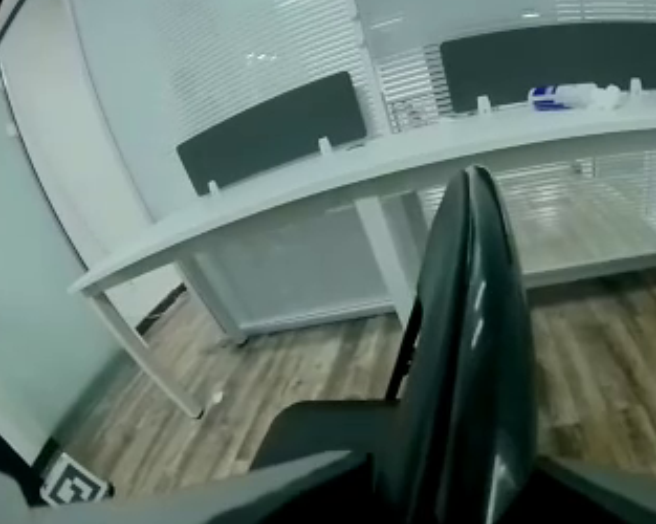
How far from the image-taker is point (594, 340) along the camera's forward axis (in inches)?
30.64

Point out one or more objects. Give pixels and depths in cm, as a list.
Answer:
- white desk (462,151): 52.0 cm

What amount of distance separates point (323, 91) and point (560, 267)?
1172 millimetres

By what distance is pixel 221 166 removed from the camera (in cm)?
135.9

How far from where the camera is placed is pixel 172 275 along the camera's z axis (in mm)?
2952

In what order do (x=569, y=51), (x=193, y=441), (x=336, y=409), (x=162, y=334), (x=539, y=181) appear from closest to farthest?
1. (x=336, y=409)
2. (x=569, y=51)
3. (x=539, y=181)
4. (x=193, y=441)
5. (x=162, y=334)

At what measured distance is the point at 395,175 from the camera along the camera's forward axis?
1.928 ft

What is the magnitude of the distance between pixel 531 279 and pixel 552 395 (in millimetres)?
593

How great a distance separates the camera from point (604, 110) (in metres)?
0.49

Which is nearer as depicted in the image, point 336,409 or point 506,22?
point 336,409

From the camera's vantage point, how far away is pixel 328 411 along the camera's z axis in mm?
586

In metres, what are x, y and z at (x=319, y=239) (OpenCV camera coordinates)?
(-0.038, -0.096, 1.428)

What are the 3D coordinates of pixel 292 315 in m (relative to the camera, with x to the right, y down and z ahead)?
(-0.190, 0.272, 1.690)

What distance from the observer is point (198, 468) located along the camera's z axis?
3.733ft

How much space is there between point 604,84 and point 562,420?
43.52 inches

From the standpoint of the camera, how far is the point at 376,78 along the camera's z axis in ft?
3.39

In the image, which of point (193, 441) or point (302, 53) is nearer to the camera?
point (302, 53)

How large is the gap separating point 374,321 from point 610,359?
1.02 meters
